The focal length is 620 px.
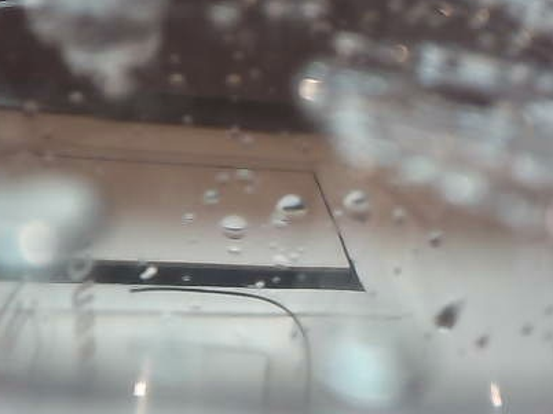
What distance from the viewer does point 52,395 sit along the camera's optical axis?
270 millimetres

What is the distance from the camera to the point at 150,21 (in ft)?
1.577

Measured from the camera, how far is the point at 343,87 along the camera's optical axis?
53.3 cm

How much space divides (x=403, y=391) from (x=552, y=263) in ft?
0.603

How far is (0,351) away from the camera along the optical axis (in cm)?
28.6

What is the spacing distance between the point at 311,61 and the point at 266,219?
0.166m

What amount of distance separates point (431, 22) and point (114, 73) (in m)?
0.260

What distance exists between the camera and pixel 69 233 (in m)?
0.372

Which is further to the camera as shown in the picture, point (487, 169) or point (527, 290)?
point (487, 169)

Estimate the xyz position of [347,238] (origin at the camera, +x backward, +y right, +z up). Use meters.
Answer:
(-0.417, 0.047, -0.021)

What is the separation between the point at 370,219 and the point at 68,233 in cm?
20.5

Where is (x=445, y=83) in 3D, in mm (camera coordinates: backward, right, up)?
(-540, 140, 103)

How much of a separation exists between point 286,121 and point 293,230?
14.7 centimetres

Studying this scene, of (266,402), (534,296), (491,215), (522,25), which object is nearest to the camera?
(266,402)

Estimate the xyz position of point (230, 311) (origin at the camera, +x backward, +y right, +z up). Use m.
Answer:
(-0.337, -0.025, -0.057)

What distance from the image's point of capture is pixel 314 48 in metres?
0.517

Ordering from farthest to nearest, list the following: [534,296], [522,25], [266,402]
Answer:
[522,25]
[534,296]
[266,402]

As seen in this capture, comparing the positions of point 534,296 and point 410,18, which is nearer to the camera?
point 534,296

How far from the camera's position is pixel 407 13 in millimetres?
527

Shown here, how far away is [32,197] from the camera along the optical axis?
15.62 inches

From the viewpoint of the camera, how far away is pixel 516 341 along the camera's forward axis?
0.355 m

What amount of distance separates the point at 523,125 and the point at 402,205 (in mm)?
160

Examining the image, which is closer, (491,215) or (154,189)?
(154,189)
